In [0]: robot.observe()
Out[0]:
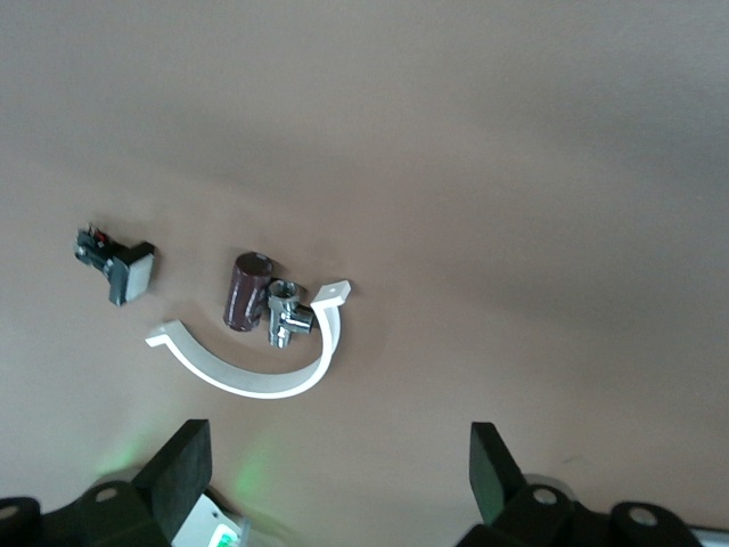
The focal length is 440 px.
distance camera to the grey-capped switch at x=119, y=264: 13.4 inches
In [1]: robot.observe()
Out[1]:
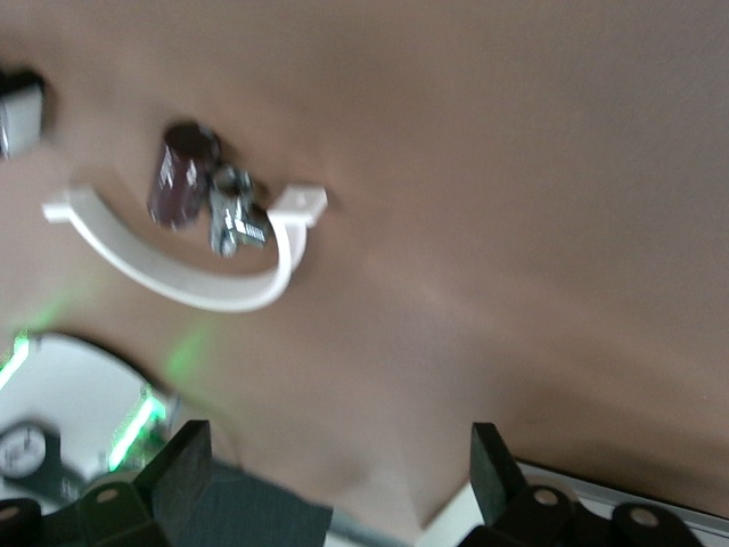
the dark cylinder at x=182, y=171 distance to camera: 8.9 inches
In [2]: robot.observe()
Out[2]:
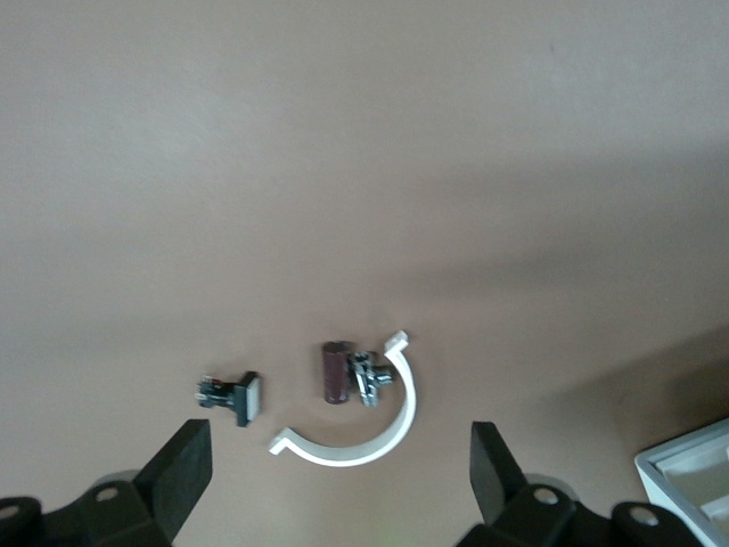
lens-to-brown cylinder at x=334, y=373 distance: 18.0 inches
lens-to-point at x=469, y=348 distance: 19.0 inches
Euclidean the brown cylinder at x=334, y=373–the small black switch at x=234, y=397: 4.3 inches
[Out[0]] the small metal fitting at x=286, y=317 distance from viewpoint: 14.0 inches
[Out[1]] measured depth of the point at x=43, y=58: 9.1 inches
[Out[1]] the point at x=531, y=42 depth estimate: 6.7 inches
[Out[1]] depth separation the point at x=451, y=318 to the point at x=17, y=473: 4.1 inches
